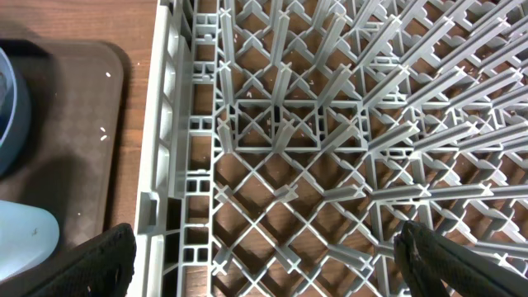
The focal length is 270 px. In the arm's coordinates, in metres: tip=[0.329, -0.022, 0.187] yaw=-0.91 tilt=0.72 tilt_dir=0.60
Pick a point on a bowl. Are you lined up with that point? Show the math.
Bowl: at (15, 107)
Where the gripper would land if lowered straight down: (251, 233)
Offset right in the image ≈ -0.224 m
Offset up in the image ≈ 0.111 m
Image right, in the arm's axes = (cos(yaw), sin(yaw)) = (cos(-0.91), sin(-0.91)) = (0.614, -0.790)
Image up, in the arm's axes = (-sin(yaw), cos(yaw)) = (0.790, 0.614)
Move = offset right × image right + offset up × image up = -0.224 × (0.614, -0.790) + 0.111 × (0.790, 0.614) = (-0.050, 0.245) m
Goal = tip + move = (0.329, -0.022) + (-0.050, 0.245) = (0.279, 0.223) m
Length of the move = √((-0.050)² + 0.245²) = 0.250 m
Lined up (within 0.02 m)? 0.250 ≥ 0.02, so no
